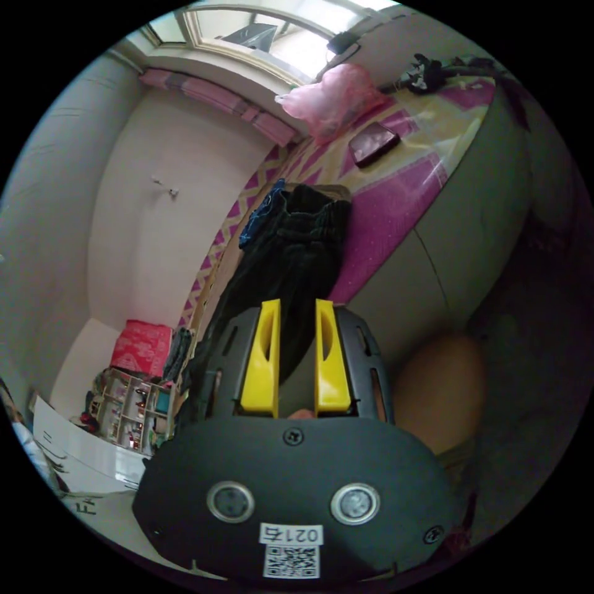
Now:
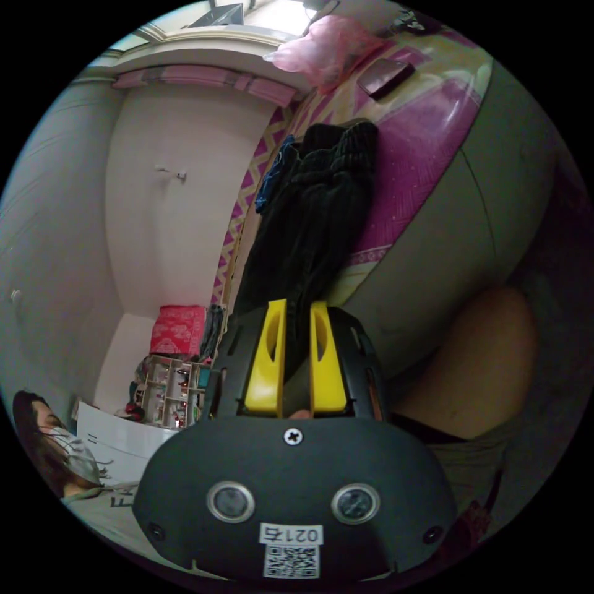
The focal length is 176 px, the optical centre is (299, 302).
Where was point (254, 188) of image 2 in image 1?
[239, 219]
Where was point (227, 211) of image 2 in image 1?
[210, 236]
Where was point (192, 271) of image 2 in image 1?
[165, 290]
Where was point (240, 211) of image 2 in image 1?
[222, 238]
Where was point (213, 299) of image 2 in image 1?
[181, 322]
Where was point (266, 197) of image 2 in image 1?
[251, 234]
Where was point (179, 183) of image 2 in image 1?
[169, 199]
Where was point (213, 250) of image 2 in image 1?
[189, 272]
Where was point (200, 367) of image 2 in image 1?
[159, 390]
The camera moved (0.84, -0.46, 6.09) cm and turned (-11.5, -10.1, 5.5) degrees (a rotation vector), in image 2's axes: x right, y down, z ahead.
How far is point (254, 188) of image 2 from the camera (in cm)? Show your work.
Match in image 1: (239, 219)
Lens distortion: too large to triangulate
Depth ≈ 194.1 cm
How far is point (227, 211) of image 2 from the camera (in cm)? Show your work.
Match in image 1: (210, 236)
Lens distortion: too large to triangulate
Depth ≈ 211.2 cm
